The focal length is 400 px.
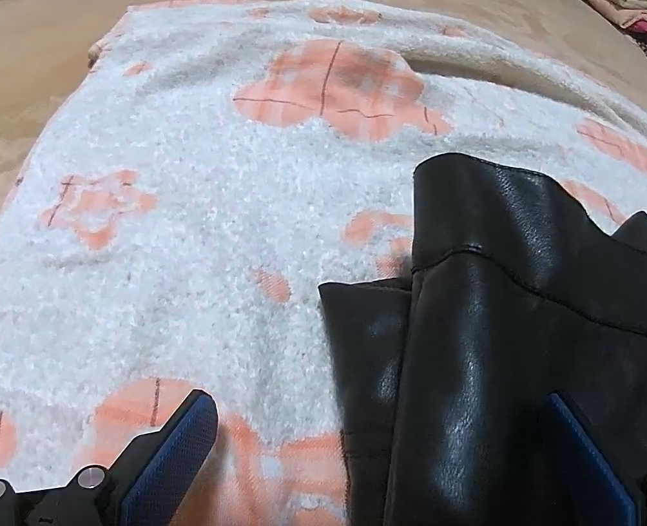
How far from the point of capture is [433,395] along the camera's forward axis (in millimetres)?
94

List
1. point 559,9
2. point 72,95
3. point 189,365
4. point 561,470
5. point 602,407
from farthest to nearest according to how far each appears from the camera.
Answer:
point 559,9 > point 72,95 > point 189,365 > point 602,407 > point 561,470

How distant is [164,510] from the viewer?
0.075 m

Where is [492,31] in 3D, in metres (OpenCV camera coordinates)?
(0.224, -0.332, 0.453)

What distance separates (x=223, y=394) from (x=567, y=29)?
91.9 cm

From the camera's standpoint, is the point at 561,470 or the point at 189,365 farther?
the point at 189,365

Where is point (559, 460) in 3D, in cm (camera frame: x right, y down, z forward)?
(6.0, 5.2, 8.1)

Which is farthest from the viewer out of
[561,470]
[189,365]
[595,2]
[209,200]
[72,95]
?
[595,2]

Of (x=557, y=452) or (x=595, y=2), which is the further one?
(x=595, y=2)

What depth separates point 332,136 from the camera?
226 mm

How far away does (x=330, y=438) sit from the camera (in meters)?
0.130

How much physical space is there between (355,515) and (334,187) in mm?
153

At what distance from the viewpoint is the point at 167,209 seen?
0.593 ft

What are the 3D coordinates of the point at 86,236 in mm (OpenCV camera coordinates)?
(-115, -14, 166)

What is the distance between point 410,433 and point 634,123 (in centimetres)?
49.1

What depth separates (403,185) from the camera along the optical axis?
0.701 feet

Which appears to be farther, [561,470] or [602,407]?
[602,407]

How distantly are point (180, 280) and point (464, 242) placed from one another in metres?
0.112

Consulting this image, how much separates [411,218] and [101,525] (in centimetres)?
18.6

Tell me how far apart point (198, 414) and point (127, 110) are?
206 millimetres

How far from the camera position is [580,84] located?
352 mm

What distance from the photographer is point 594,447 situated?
2.68 inches

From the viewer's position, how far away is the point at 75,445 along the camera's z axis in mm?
114
